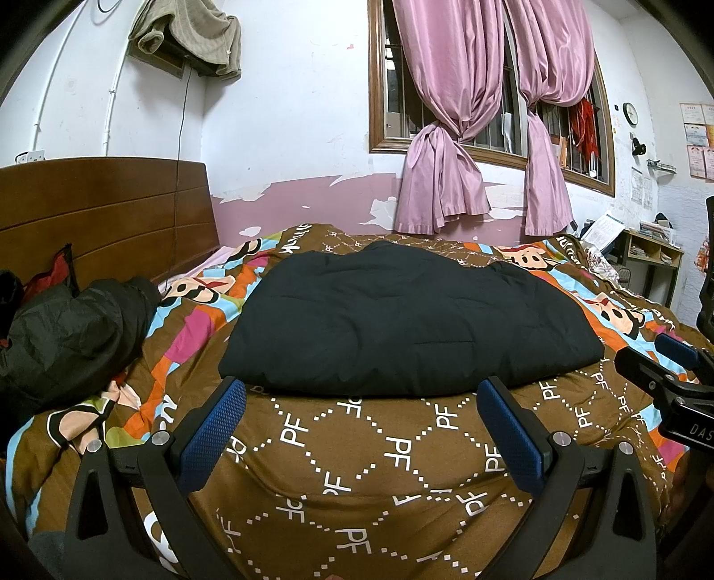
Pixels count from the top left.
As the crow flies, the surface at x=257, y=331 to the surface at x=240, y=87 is 151 cm.
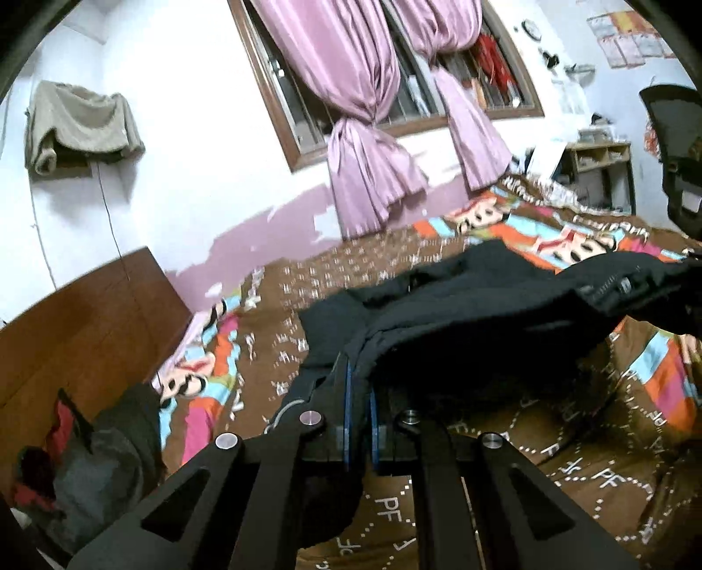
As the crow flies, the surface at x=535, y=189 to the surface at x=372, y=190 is 83 cm.
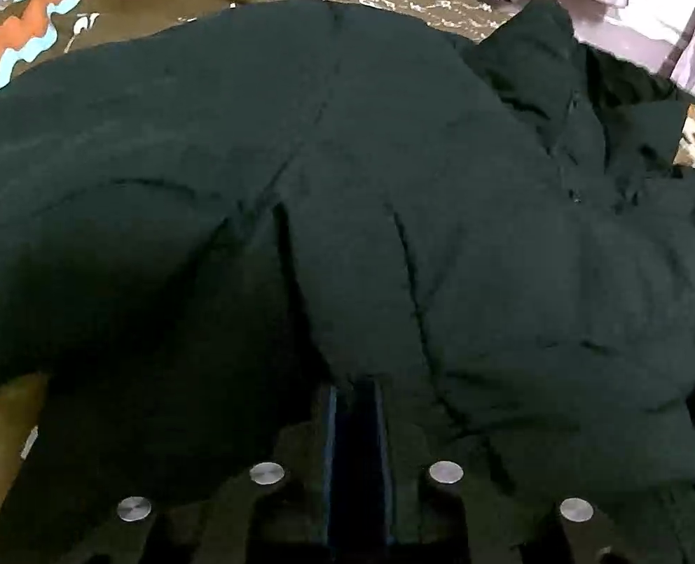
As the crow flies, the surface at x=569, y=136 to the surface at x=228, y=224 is 28 cm.
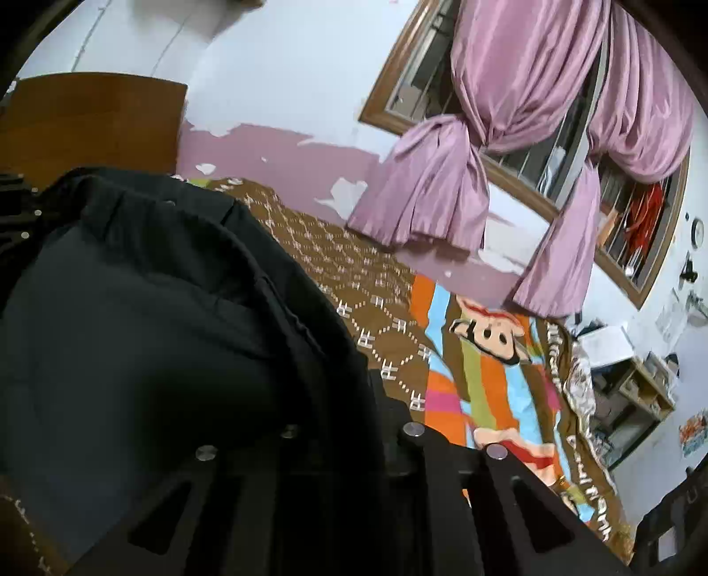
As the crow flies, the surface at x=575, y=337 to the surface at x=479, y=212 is 71 cm.
